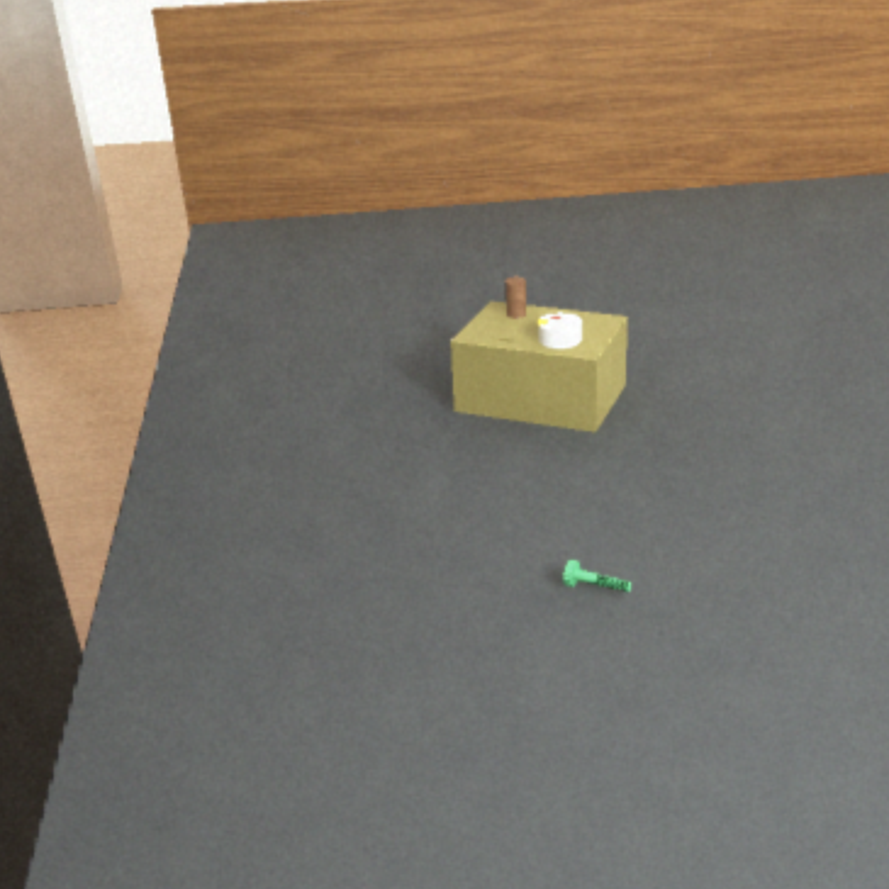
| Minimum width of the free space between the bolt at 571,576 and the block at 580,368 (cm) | 17.0 |
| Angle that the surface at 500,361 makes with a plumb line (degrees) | 1 |
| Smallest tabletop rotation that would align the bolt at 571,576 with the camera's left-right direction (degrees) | 27 |
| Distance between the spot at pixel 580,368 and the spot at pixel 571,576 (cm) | 19.0 |
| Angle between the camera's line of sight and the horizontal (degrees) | 29 |
